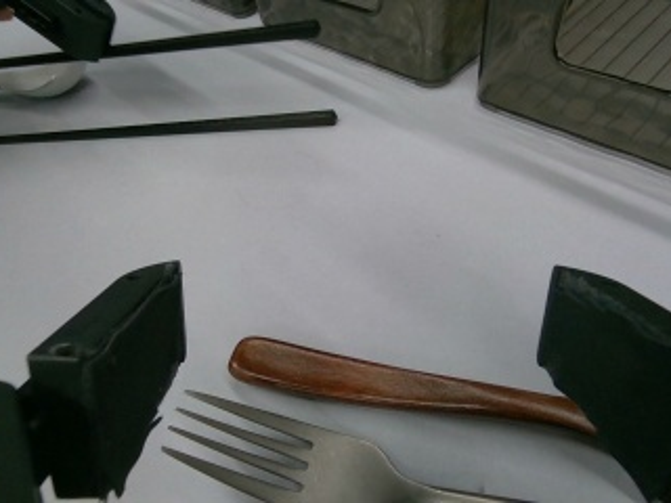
Comparing the fork near (x=292, y=449) and the spoon near (x=7, y=84), the smaller distance from the camera belongs to the fork.
From where the picture was taken, the wooden-handled utensil near (x=397, y=382) is about 0.138 m away.
The distance between the lens and the point at (x=571, y=141) is 0.197 m.
The camera sees the point at (x=558, y=116) at a depth of 0.195 m.
When the point at (x=24, y=49) and the point at (x=642, y=309) are compared by camera distance, the farther is the point at (x=24, y=49).
